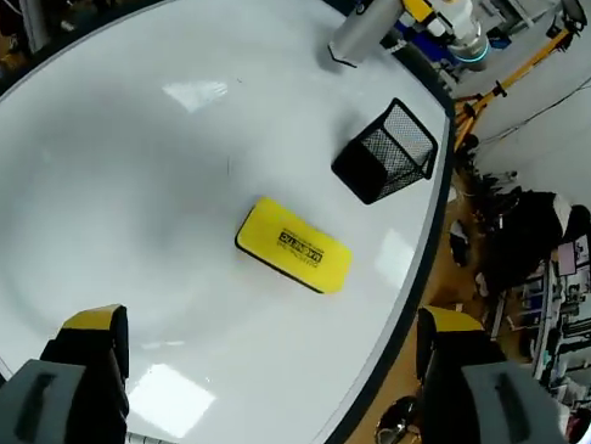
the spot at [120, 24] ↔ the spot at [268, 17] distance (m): 0.262
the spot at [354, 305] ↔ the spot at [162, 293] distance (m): 0.198
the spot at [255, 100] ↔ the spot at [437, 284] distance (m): 1.691
